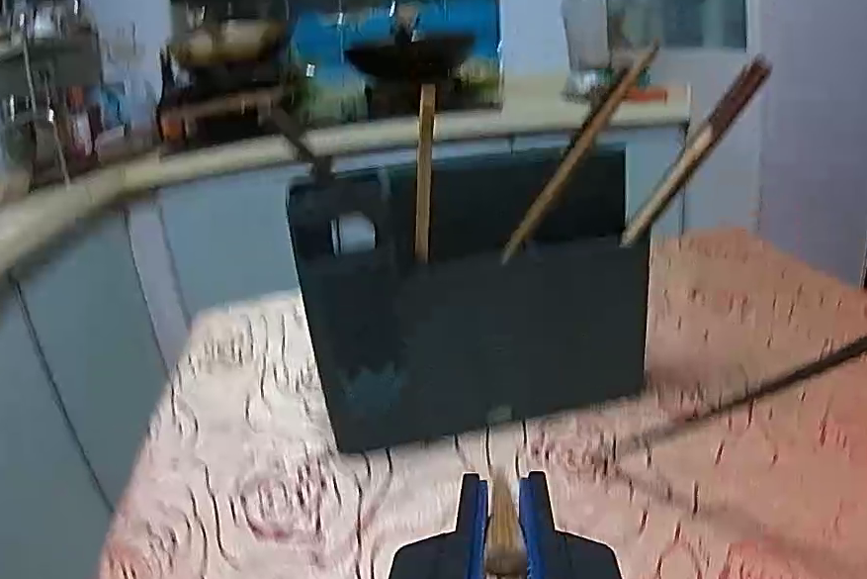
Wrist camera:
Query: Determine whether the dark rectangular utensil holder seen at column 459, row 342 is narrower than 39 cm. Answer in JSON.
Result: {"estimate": true}
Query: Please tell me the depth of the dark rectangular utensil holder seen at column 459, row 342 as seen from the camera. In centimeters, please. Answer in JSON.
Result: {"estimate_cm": 35.5}
